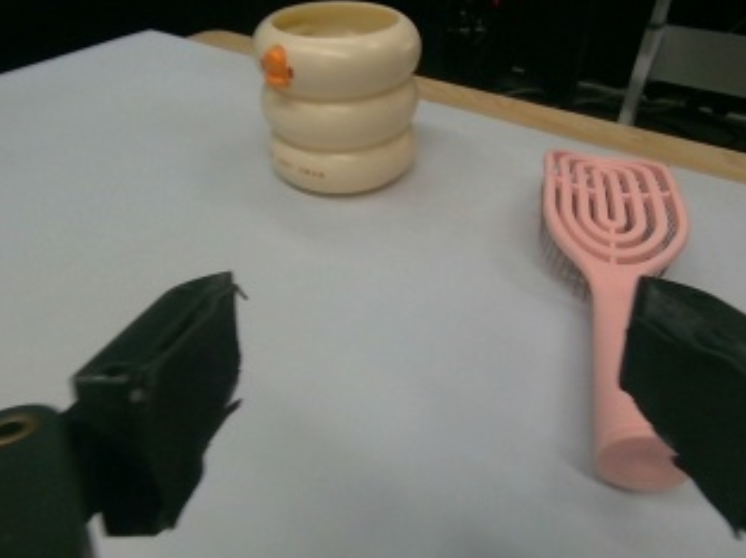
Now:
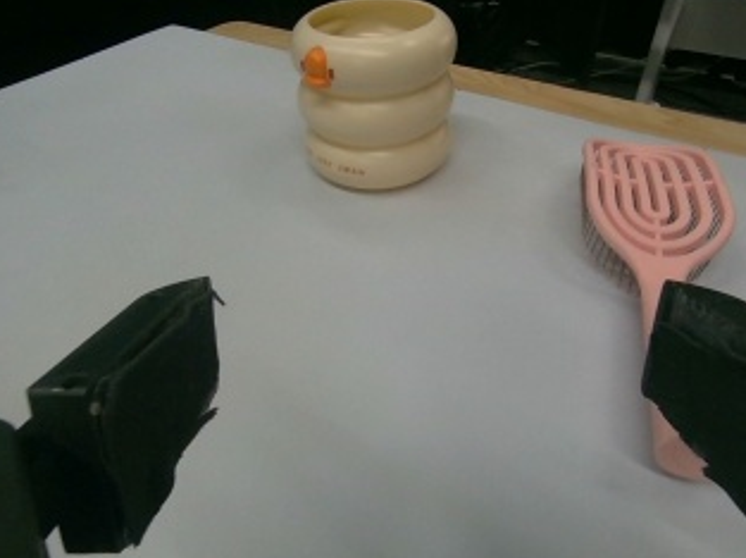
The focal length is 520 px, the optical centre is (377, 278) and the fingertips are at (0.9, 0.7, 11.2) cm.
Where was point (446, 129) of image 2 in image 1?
[411, 137]
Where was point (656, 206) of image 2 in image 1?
[613, 215]
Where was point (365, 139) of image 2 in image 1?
[326, 141]
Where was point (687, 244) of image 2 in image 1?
[641, 253]
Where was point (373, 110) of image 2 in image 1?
[333, 112]
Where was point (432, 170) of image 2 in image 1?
[395, 176]
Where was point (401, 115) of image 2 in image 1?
[363, 118]
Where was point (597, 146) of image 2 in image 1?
[557, 156]
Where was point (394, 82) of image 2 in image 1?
[355, 84]
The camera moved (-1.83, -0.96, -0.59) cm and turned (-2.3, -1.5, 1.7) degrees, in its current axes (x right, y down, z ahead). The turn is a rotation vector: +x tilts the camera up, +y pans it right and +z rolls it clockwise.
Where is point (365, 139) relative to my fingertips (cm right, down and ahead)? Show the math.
In image 1: (326, 141)
Lens distortion: small
Corrected for the turn = (326, 141) rotated by (2.3, 1.5, -1.7) degrees = (335, 120)
Disparity in x = 335 − 365 = -30 px
Pixels from centre = 335 − 377 = -42 px
Depth = (focal length × move right − pixels from centre × move ahead) ÷ disparity = (520 × (-1.83) − (-42) × (-0.59)) ÷ (-30) = (-951.6 − 24.78) ÷ (-30) = -976.38 ÷ (-30) = 32.5 cm
Right of the camera = (x − centre x) × depth ÷ focal length = (365 − 377) × 32.5 ÷ 520 = -0.8 cm
Down from the camera = (y − centre y) × depth ÷ focal length = (139 − 278) × 32.5 ÷ 520 = -8.7 cm
Offset = (right, down, depth) − fingertips = (-0.8, -8.7, 32.5) − (0.9, 0.7, 11.2) = (-1.7, -9.4, 21.3) cm
Between the fingers? no
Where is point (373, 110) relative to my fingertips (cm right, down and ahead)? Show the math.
In image 1: (333, 112)
Lens distortion: small
Corrected for the turn = (333, 112) rotated by (2.3, 1.5, -1.7) degrees = (341, 90)
Disparity in x = 341 − 373 = -32 px
Pixels from centre = 341 − 377 = -36 px
Depth = (focal length × move right − pixels from centre × move ahead) ÷ disparity = (520 × (-1.83) − (-36) × (-0.59)) ÷ (-32) = (-951.6 − 21.24) ÷ (-32) = -972.84 ÷ (-32) = 30.4 cm
Right of the camera = (x − centre x) × depth ÷ focal length = (373 − 377) × 30.4 ÷ 520 = -0.2 cm
Down from the camera = (y − centre y) × depth ÷ focal length = (110 − 278) × 30.4 ÷ 520 = -9.8 cm
Offset = (right, down, depth) − fingertips = (-0.2, -9.8, 30.4) − (0.9, 0.7, 11.2) = (-1.1, -10.5, 19.2) cm
Between the fingers? no
